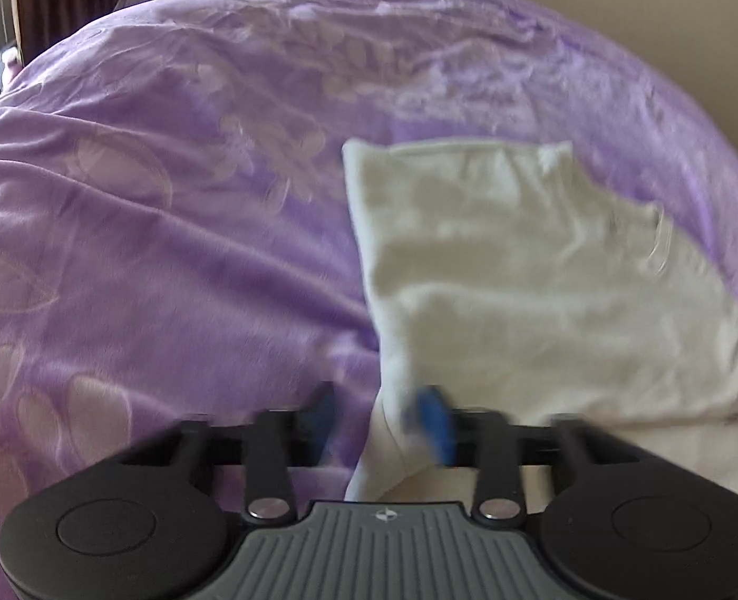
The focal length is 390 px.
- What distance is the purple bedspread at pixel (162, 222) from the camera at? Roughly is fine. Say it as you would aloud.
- Seventeen centimetres
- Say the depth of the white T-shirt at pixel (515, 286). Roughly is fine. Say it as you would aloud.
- Twenty-four centimetres
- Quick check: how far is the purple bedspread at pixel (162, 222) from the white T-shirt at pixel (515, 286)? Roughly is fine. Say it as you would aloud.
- Twenty centimetres
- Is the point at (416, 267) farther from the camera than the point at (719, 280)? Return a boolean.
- False
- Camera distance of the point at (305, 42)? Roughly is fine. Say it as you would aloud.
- Thirty centimetres
